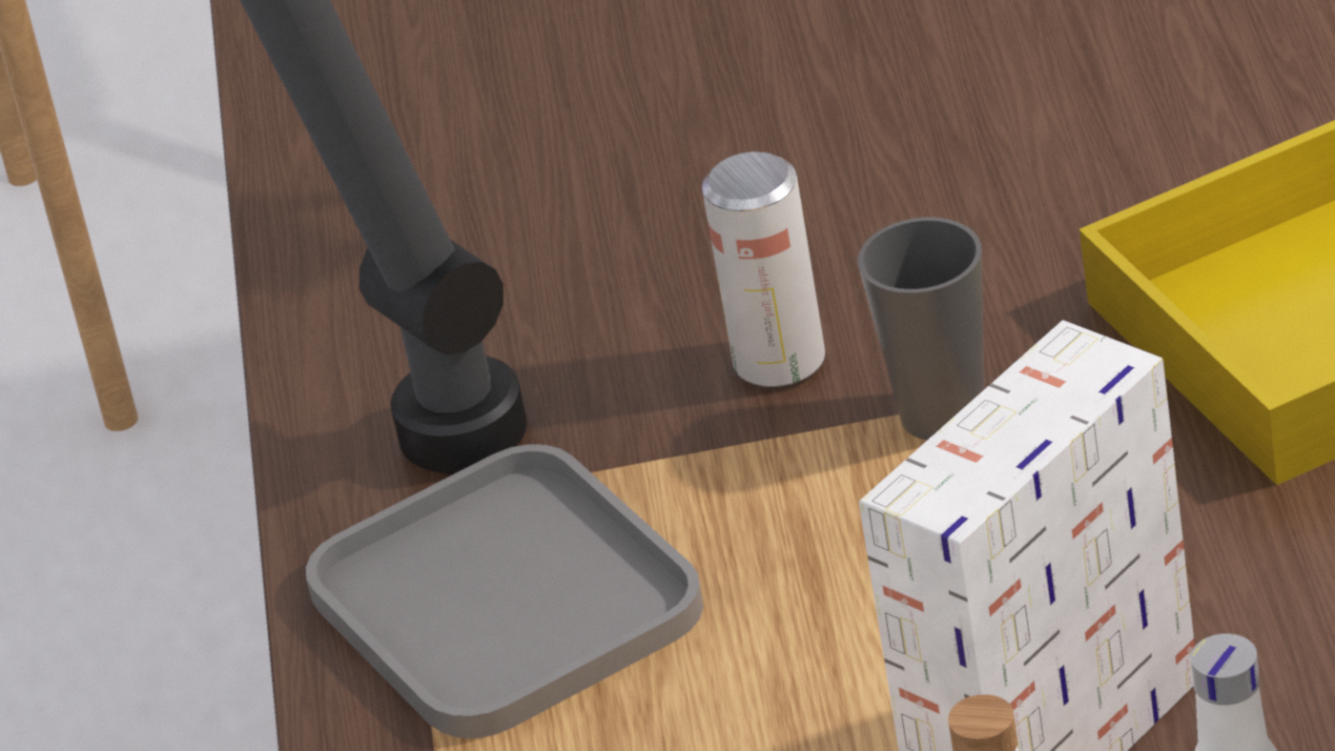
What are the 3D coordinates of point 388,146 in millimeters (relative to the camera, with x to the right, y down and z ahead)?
(-151, -124, 2723)

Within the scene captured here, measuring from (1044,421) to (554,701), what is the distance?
0.360 m

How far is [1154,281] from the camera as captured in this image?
2.895 meters

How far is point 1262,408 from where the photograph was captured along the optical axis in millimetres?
2718

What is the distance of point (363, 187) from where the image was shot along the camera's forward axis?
8.956ft

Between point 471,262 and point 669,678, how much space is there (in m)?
0.267

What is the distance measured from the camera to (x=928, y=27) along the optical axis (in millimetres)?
3139

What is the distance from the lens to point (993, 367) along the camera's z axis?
2.859 m

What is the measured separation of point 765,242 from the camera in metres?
2.806

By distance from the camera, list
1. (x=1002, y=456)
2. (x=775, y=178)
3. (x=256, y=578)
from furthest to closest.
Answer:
(x=256, y=578) > (x=775, y=178) > (x=1002, y=456)

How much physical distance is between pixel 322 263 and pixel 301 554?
27.4cm

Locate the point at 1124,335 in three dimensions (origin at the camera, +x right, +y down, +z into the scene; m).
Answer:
(0.260, -0.022, 2.861)

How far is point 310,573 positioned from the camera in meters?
2.777

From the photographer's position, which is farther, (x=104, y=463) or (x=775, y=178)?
(x=104, y=463)

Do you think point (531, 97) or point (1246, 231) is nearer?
point (1246, 231)

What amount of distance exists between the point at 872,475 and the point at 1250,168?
29.5cm

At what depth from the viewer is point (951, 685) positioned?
2.477 metres
